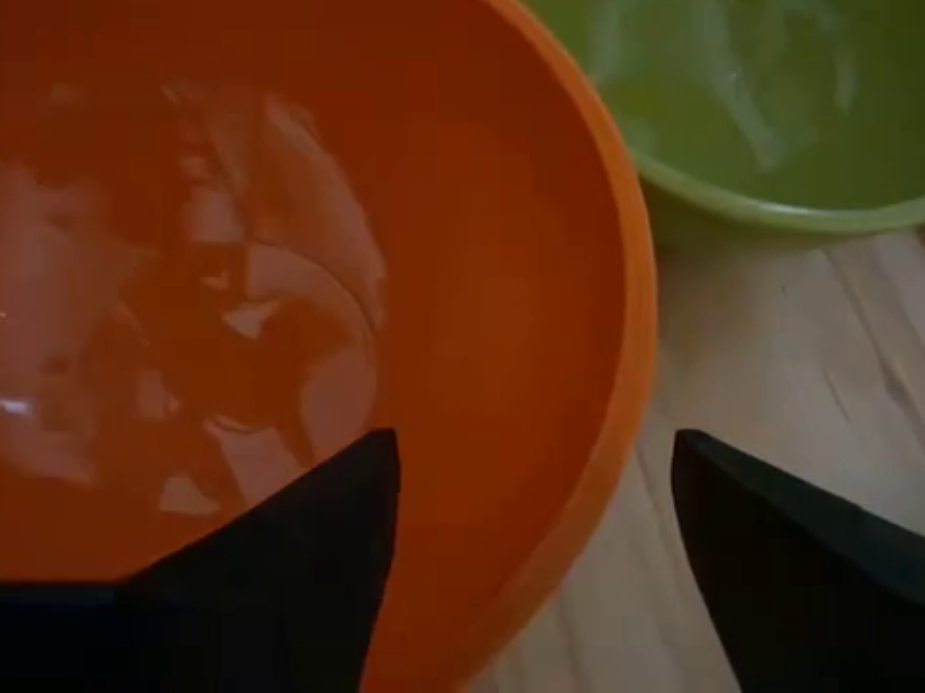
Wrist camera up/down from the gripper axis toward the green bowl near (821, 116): Up
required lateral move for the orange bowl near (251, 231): Left
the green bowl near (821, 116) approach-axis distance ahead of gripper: 16.5 cm
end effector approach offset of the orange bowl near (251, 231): 10.4 cm
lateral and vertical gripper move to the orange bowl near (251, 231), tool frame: Left 8.1 cm, then up 2.1 cm
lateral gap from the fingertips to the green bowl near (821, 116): Right 12.7 cm
